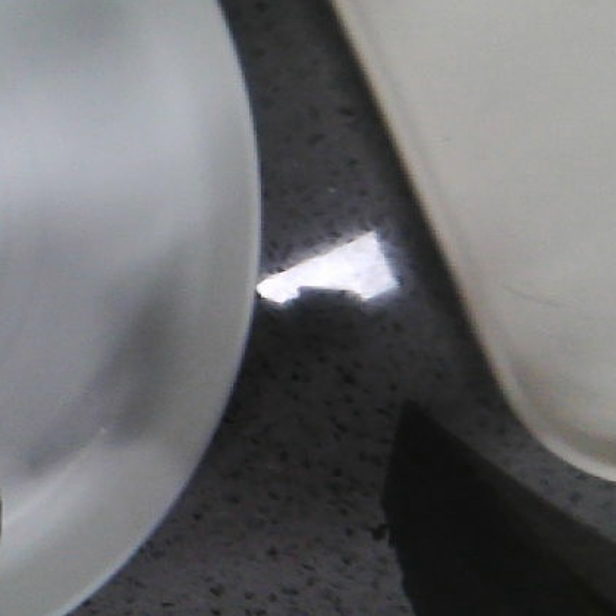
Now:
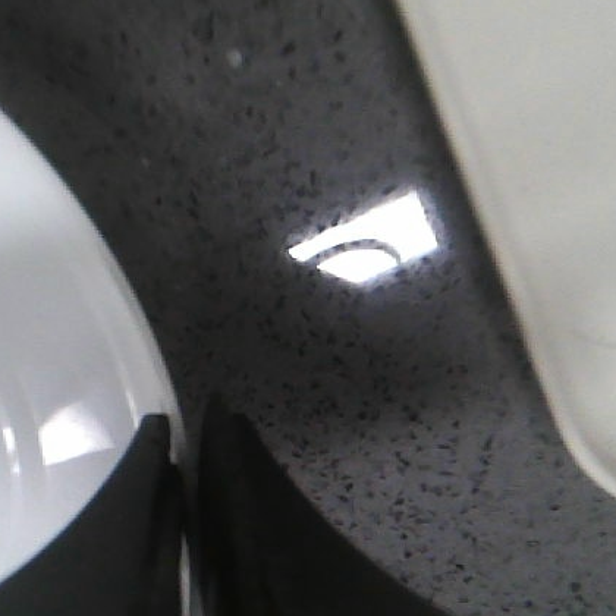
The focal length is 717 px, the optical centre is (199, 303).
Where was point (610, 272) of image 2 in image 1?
[541, 221]
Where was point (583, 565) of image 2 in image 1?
hidden
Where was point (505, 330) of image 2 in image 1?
[437, 280]
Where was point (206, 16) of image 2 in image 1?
out of view
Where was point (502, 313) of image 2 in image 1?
[434, 262]
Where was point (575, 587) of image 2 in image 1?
hidden
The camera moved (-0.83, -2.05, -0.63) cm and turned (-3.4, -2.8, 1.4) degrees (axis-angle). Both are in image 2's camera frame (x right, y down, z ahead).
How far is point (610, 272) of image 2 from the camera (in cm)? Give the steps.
In image 1: (541, 221)
Lens distortion: small
Without the rotation = (541, 221) rotated by (3.4, 2.8, -1.4) degrees = (586, 166)
Shift in y = 166 - 272 = -106 px
Pixels from centre = 166 - 303 = -137 px
Depth = (focal length × move down - pixels from centre × move ahead) / shift = (717 × (-2.05) - (-137) × (-0.63)) / (-106) = (-1469.85 - 86.31) / (-106) = -1556.16 / (-106) = 14.7 cm
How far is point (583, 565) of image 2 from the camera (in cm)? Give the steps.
In image 1: hidden, so can't triangulate
Estimated depth ≈ 16.5 cm
